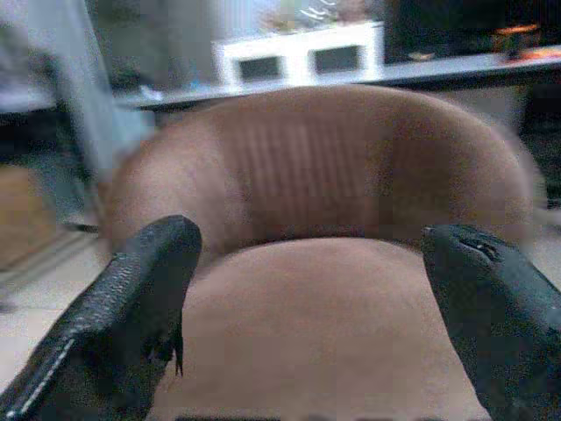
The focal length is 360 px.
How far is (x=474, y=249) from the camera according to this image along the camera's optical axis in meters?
0.08

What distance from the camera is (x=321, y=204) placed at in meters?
0.85

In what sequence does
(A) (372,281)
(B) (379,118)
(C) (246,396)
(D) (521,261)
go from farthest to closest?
1. (B) (379,118)
2. (A) (372,281)
3. (C) (246,396)
4. (D) (521,261)

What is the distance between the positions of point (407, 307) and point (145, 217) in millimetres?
503

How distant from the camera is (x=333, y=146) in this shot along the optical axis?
32.68 inches

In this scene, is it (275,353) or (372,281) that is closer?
(275,353)

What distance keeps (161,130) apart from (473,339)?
0.82 metres

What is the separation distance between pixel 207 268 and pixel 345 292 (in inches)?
12.73

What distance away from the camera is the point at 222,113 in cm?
85.2

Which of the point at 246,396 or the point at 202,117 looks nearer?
the point at 246,396

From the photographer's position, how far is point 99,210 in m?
0.67

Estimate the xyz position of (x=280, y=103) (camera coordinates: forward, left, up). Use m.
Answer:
(0.861, 0.002, 0.264)

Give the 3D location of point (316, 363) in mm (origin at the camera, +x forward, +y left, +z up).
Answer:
(505, -50, -213)

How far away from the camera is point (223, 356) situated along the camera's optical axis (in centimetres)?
53.6

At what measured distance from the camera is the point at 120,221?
2.158 ft

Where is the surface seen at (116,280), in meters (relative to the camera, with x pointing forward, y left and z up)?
(0.066, 0.031, -0.012)

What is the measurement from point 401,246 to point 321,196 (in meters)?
0.21

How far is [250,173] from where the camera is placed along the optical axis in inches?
32.89

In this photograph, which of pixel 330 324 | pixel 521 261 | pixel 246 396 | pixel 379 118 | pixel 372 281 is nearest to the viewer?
pixel 521 261

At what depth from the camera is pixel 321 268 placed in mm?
725

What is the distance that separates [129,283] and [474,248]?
72 millimetres

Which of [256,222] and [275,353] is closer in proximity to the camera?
[275,353]
